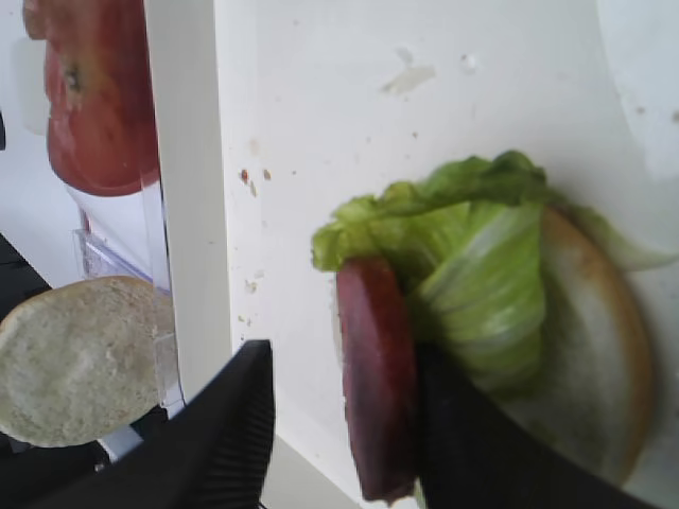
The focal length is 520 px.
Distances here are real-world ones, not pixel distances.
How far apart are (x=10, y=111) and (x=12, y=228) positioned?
0.521 feet

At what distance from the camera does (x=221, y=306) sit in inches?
9.70

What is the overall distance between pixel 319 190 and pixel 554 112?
85 millimetres

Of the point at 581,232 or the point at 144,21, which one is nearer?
the point at 581,232

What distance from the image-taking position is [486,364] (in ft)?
0.362

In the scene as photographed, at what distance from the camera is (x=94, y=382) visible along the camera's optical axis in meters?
0.264

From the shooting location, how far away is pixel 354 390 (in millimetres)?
114

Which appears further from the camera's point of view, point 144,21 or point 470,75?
point 144,21

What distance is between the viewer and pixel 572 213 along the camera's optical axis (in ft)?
0.381

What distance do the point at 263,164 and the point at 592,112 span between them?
123 mm

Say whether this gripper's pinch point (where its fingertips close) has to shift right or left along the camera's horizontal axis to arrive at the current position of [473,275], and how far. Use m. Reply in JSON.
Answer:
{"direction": "right", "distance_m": 0.027}

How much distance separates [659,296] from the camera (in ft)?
0.356

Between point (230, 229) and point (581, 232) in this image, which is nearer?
point (581, 232)

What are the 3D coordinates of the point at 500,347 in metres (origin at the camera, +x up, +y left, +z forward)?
(-0.023, -0.033, 0.108)

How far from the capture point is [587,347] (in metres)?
0.107

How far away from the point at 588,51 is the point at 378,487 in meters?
0.100

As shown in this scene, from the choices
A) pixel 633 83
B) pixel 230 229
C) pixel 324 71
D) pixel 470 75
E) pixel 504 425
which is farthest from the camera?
pixel 230 229

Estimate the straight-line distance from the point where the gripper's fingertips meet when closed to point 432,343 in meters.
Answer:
0.022

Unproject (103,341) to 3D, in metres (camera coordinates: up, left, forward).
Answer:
(-0.052, 0.119, 0.259)

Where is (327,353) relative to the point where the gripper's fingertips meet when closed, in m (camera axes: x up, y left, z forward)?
(-0.019, 0.005, 0.077)

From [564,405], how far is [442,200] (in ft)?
0.173

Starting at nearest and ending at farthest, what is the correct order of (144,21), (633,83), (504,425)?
(504,425) → (633,83) → (144,21)

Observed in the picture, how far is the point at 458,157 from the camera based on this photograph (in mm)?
135

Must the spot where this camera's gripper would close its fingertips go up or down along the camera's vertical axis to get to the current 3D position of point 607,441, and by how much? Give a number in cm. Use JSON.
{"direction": "down", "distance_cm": 1.7}

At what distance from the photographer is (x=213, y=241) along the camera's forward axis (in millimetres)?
233

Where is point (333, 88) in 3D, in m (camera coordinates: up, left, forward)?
(0.047, 0.003, 0.163)

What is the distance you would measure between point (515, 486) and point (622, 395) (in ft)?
0.174
